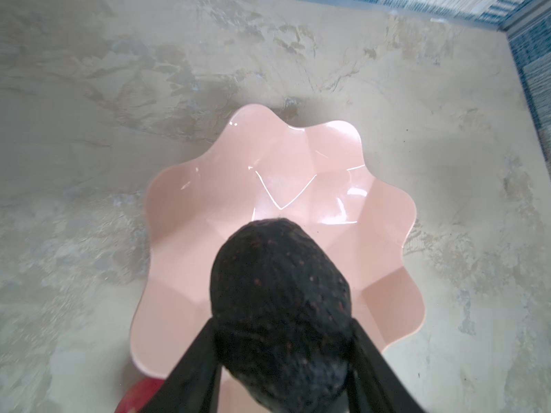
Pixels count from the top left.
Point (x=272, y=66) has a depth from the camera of 0.281 m.
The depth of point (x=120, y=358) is 0.200 m.
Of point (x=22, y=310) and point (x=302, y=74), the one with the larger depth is point (x=302, y=74).
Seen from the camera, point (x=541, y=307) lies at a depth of 0.362 m.
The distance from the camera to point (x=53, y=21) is 0.220 m.
